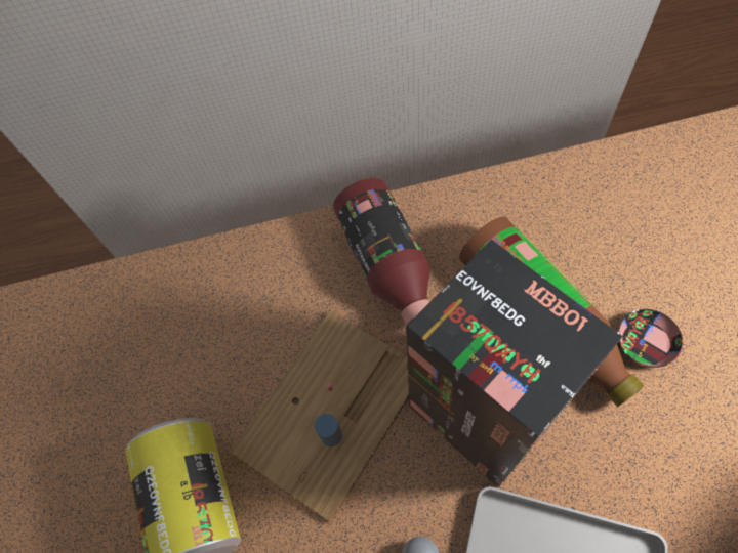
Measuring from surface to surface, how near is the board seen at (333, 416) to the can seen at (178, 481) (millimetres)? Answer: 14 millimetres
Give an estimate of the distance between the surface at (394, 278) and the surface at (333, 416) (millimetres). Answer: 139 millimetres
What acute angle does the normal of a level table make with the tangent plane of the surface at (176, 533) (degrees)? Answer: 90°
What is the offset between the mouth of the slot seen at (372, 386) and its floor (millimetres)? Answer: 7 millimetres
